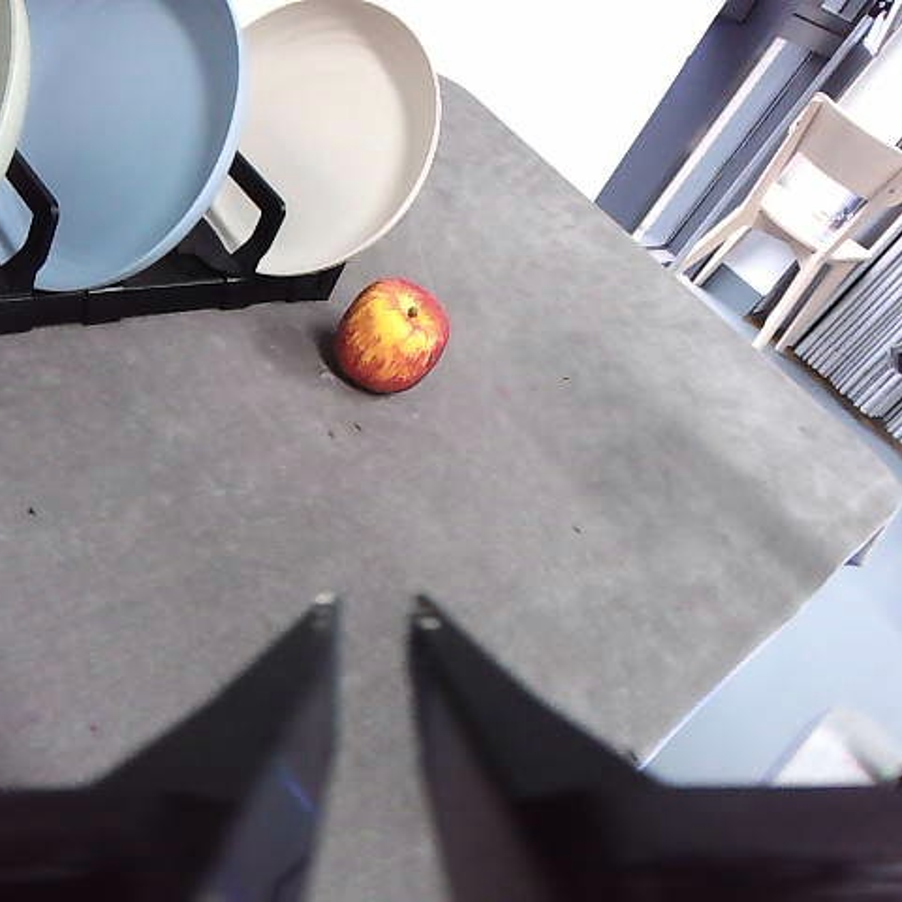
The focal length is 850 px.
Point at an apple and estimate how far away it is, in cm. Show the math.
Location: (391, 335)
Endpoints: (356, 386), (425, 290)
Size in pixels = √((425 − 356)² + (386 − 290)²) = 118 px
True size ≈ 7.9 cm
Distance from the camera = focal length × true size ÷ size in pixels = 850 × 7.9 ÷ 118 = 56.9 cm
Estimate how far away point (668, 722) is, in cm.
49.4
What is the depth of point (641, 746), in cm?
47.1
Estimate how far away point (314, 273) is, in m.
0.56
